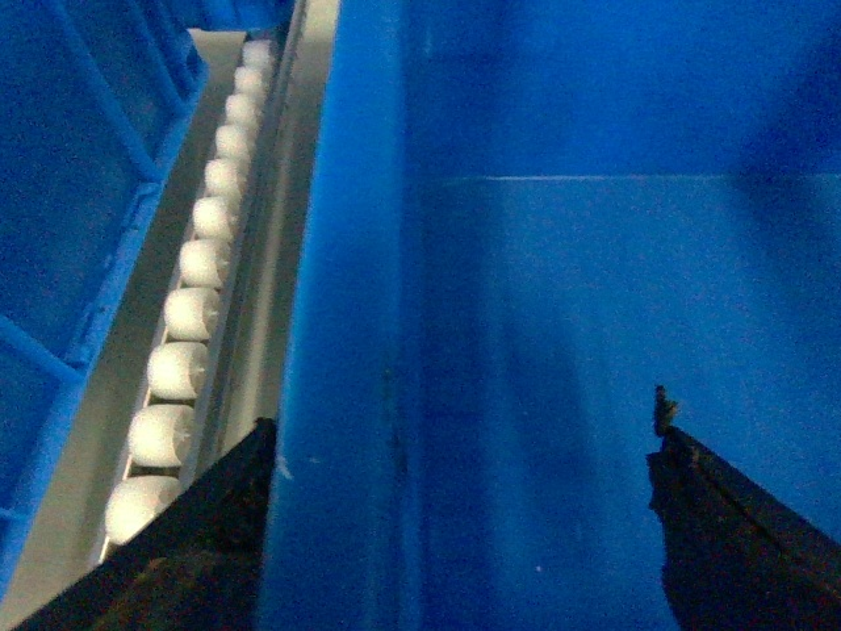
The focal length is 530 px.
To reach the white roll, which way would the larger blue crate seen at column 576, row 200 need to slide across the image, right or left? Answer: left
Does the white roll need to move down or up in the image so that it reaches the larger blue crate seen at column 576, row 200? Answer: up
